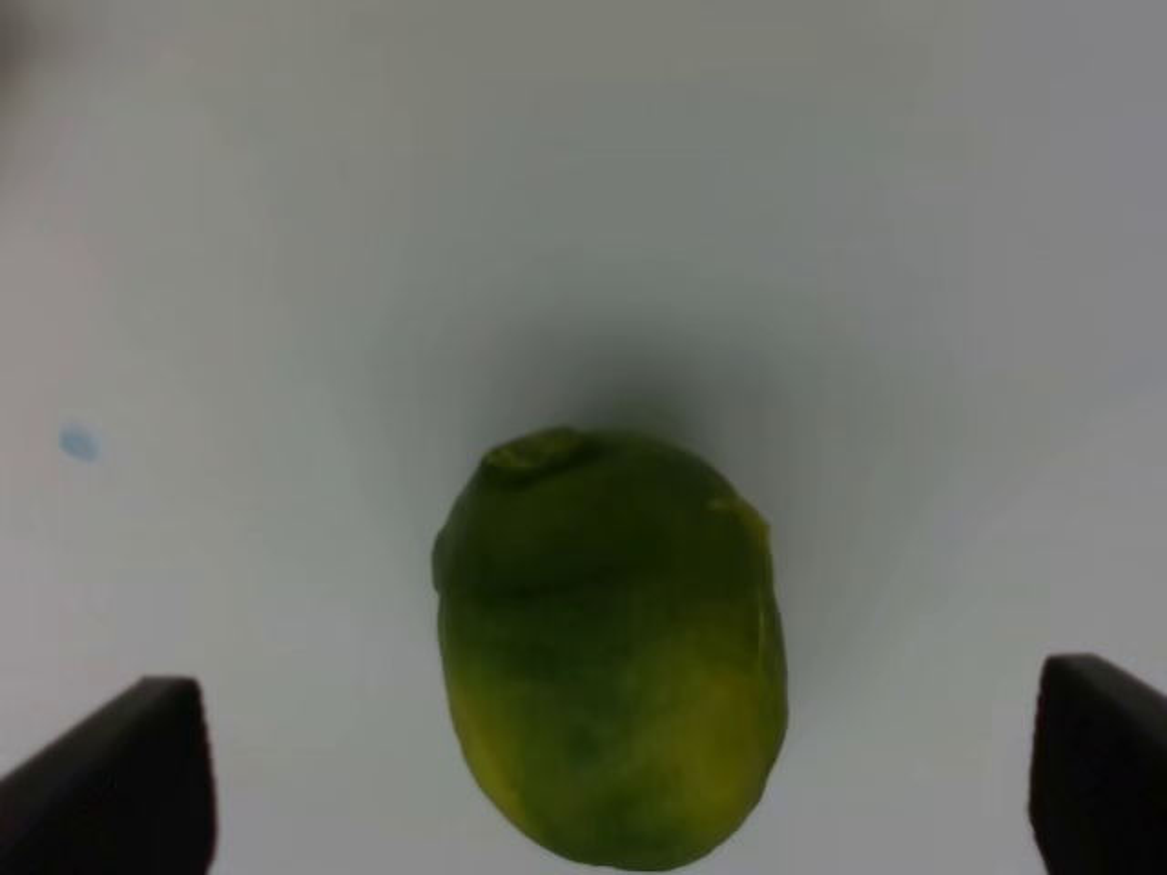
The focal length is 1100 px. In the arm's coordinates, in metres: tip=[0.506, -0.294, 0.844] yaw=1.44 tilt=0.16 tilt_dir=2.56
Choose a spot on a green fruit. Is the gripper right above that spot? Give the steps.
Green fruit: pixel (609, 629)
Where the gripper would land: (584, 545)
Error right in the picture ~ 0.004 m
Error up in the picture ~ -0.013 m
Picture right, in the arm's axes = (cos(yaw), sin(yaw)) = (cos(1.44), sin(1.44)) = (0.130, 0.991)
Picture up, in the arm's axes = (-sin(yaw), cos(yaw)) = (-0.991, 0.130)
Move = error right * picture right + error up * picture up = 0.004 * (0.130, 0.991) + (-0.013) * (-0.991, 0.130) = (0.013, 0.002) m
Target = tip + move = (0.506, -0.294) + (0.013, 0.002) = (0.519, -0.292) m
Length of the move = sqrt(0.013**2 + 0.002**2) = 0.013 m
Lined up (within 0.02 m)? 0.013 < 0.02, so yes
